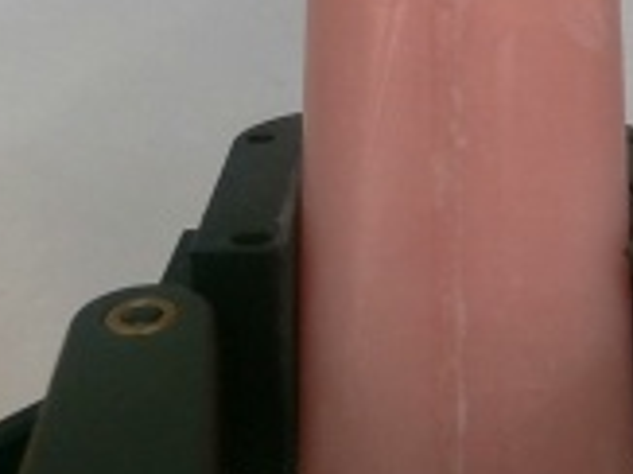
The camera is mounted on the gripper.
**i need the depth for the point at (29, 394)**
about 18.9 cm

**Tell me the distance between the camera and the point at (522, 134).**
about 8.0 cm

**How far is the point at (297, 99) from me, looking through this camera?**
about 20.6 cm

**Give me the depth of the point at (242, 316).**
about 8.3 cm

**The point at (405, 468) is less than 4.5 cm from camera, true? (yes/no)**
no

